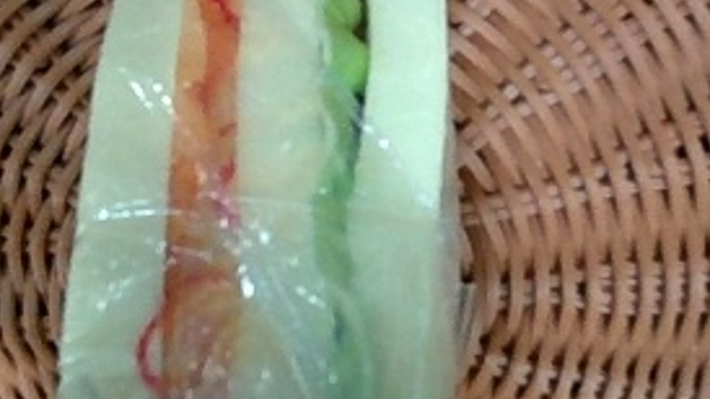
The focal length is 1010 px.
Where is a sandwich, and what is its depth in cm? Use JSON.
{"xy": [263, 231], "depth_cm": 12.6}
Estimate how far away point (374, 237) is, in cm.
12.8
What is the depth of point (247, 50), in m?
0.139
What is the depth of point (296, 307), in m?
0.121
